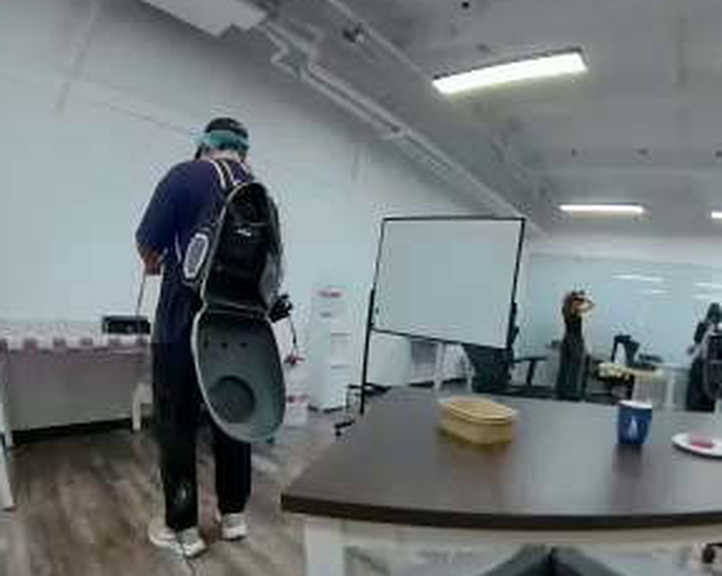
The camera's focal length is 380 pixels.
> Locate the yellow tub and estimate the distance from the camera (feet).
<477, 421>, 2.2 ft
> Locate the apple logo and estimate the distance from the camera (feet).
Can't see any apple logo
